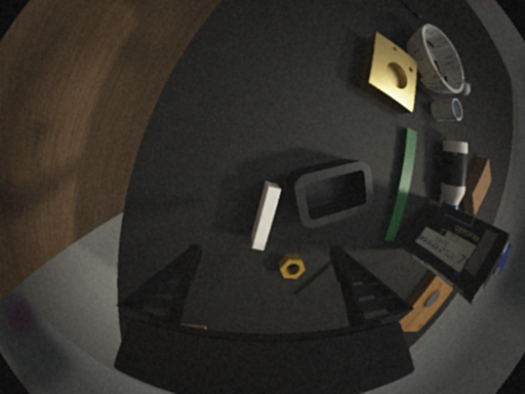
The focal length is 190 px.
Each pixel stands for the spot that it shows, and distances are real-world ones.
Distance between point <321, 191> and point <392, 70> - 17.5 centimeters
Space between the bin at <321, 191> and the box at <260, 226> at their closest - 1.1 centimeters
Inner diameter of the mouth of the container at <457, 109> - 2.7 centimeters
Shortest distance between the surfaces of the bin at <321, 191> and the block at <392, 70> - 8.4 centimeters
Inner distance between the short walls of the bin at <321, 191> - 6.0 centimeters
